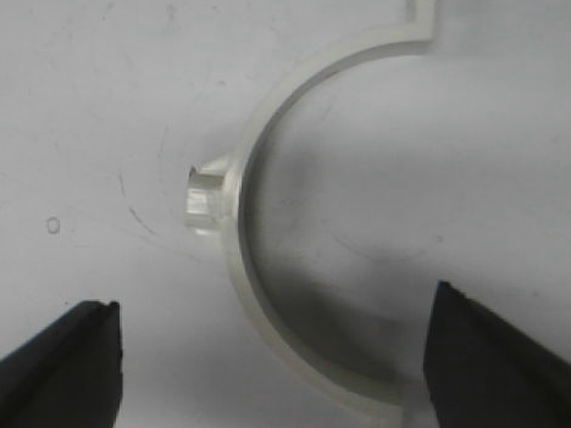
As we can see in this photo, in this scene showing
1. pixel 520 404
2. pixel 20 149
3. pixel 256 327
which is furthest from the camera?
pixel 20 149

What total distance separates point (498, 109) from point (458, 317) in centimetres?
11.0

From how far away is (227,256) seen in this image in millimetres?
185

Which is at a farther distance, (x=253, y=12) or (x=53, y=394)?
(x=253, y=12)

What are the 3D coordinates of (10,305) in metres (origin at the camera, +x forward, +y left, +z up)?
(0.209, 0.096, -0.032)

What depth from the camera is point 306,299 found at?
0.20 metres

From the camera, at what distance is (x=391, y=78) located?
7.91 inches

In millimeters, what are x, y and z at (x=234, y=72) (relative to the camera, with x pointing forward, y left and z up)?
(204, 17, 49)

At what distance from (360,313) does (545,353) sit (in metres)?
0.11

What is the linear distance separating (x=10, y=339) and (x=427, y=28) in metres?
0.17

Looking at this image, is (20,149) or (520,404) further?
(20,149)

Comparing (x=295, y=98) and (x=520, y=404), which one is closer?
(x=520, y=404)

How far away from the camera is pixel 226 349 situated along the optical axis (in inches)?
8.10

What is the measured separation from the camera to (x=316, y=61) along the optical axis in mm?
193

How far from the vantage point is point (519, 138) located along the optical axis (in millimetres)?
198

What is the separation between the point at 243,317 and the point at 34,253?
7.6 centimetres

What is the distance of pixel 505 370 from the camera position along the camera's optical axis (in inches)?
3.60

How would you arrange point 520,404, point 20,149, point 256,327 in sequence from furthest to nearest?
point 20,149 > point 256,327 > point 520,404

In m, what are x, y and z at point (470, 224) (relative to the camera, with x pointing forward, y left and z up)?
(0.200, -0.061, -0.004)

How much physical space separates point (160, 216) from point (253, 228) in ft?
0.11

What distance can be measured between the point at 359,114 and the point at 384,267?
0.05 m

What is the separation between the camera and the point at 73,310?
111mm

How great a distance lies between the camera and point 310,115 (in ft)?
0.67
